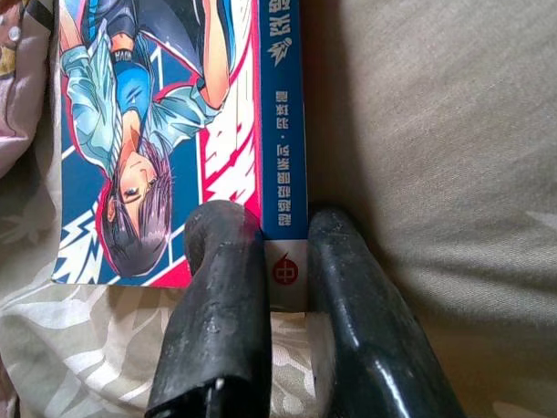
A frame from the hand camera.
can see the book	yes
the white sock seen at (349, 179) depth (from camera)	no white sock in this image
